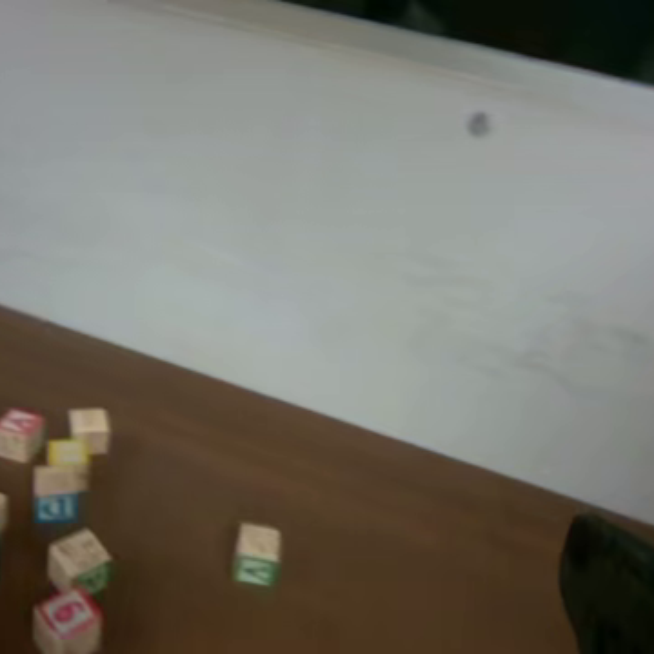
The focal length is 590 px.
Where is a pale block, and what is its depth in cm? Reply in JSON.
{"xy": [77, 554], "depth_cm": 39.7}
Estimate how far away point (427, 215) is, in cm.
54.9
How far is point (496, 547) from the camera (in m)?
0.53
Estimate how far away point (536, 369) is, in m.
0.58
